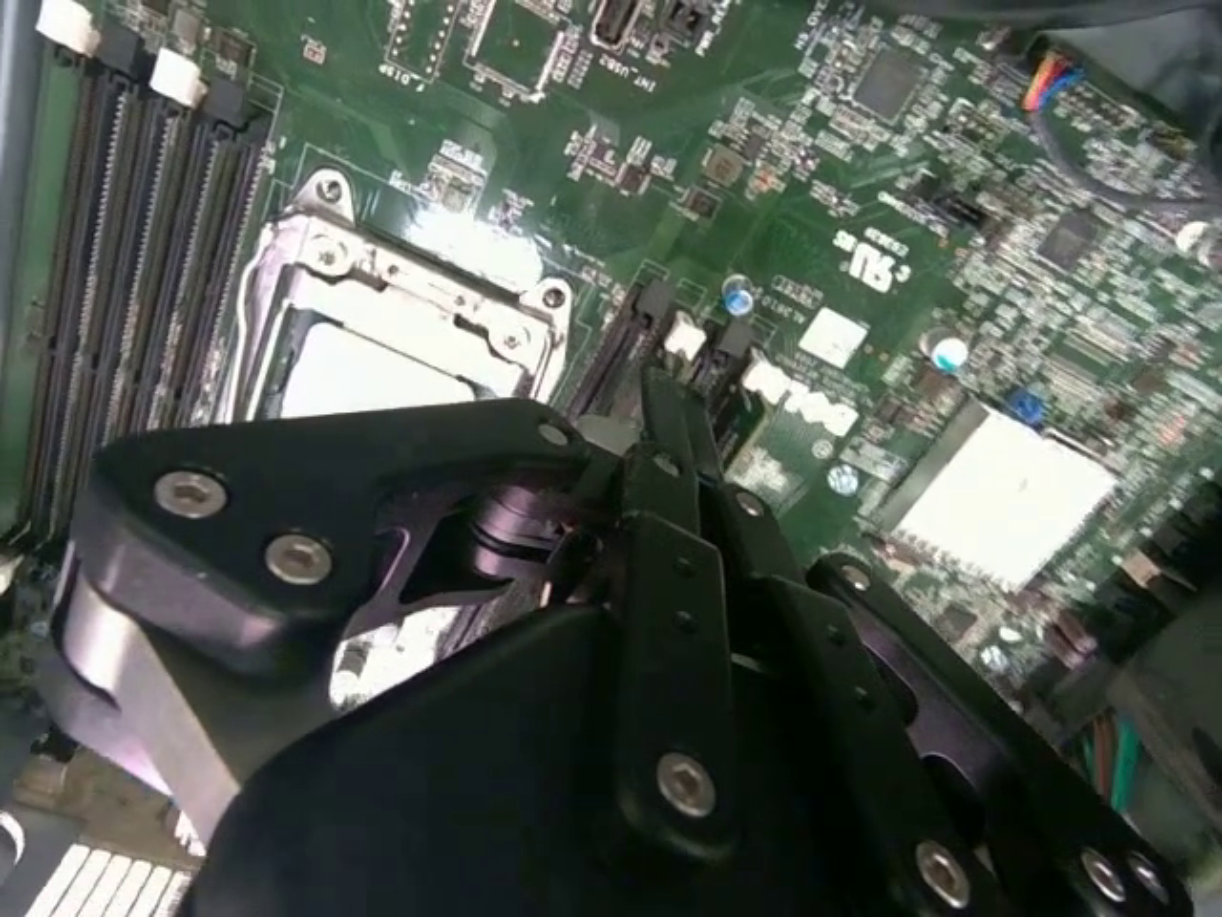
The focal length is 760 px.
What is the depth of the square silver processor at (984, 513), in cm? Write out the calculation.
Real size ≈ 4.2 cm
Opposite edges: (946, 560), (1046, 438)
Size in the image = √((1046 − 946)² + (560 − 438)²) = 158 px
Distance = focal length × real size ÷ size in the image = 760 × 4.2 ÷ 158 = 20.2 cm
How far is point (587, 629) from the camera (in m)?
0.09
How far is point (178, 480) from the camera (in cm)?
7.3
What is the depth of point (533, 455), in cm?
11.0
